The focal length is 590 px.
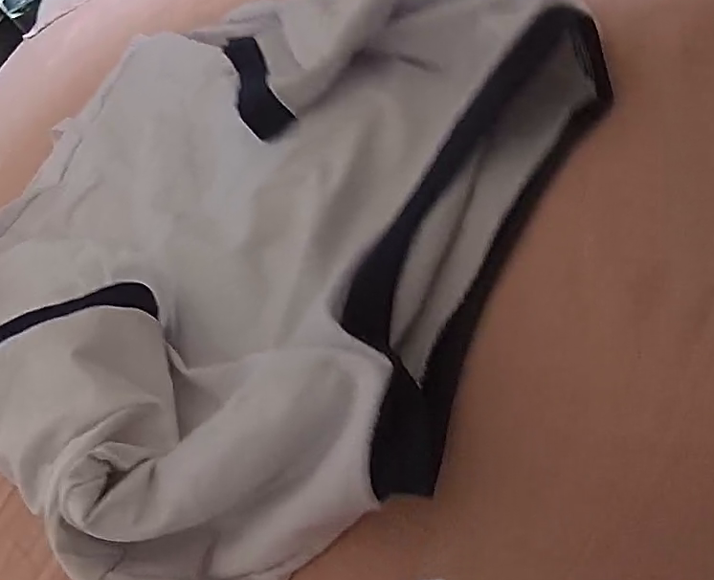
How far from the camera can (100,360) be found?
0.191 m

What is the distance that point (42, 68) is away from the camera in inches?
32.95

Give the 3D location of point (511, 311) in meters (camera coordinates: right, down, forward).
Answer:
(0.047, 0.005, 0.178)

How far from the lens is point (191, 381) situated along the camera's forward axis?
0.679 feet

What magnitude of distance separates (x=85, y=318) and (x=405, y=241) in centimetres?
11.5

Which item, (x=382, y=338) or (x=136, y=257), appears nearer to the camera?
(x=382, y=338)

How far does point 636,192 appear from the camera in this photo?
181mm

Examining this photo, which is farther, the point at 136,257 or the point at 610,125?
the point at 136,257

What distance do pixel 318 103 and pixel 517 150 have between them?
3.59 inches

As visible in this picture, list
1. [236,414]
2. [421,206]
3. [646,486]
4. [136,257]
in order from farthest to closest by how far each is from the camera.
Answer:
[136,257] > [421,206] > [236,414] > [646,486]

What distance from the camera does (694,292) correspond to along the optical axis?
15.3 cm

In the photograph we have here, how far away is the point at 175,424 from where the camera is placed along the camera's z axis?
0.186 meters

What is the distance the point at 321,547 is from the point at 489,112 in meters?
0.150

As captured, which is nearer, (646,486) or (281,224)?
(646,486)

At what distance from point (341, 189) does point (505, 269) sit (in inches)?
2.79

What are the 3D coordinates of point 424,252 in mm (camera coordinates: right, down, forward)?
(22, -13, 195)

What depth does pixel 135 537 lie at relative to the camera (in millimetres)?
148

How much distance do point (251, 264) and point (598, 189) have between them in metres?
0.135

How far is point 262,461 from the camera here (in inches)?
6.12

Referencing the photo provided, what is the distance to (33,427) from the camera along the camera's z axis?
176mm

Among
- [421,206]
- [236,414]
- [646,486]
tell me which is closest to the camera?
[646,486]

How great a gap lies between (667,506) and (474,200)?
0.385 feet

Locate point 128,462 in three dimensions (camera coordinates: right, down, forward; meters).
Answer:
(-0.067, 0.050, 0.161)
